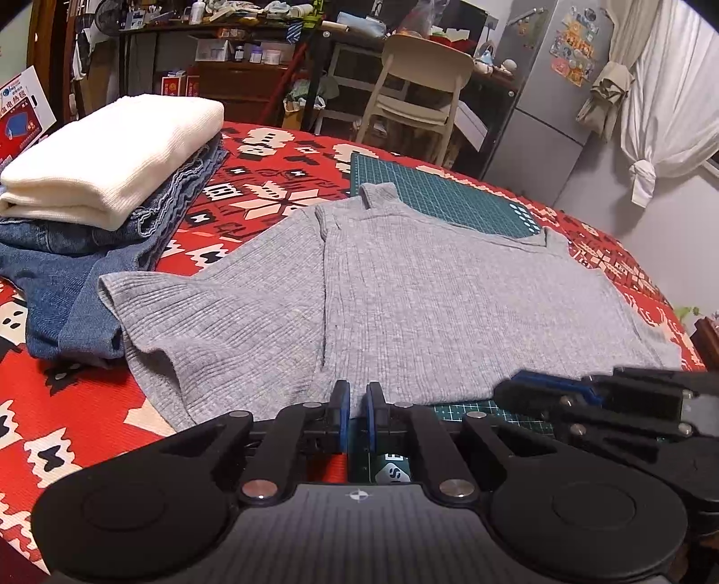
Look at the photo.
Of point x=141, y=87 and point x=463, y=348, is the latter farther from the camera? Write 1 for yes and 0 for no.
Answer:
0
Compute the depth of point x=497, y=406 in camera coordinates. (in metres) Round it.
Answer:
0.2
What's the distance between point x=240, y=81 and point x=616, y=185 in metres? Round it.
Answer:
2.0
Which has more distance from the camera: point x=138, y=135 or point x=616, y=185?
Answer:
point x=616, y=185
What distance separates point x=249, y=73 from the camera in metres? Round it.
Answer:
1.3
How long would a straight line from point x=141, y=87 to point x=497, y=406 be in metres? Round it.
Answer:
2.6
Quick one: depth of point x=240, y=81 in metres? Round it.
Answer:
1.3
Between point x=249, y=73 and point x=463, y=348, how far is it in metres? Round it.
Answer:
1.7
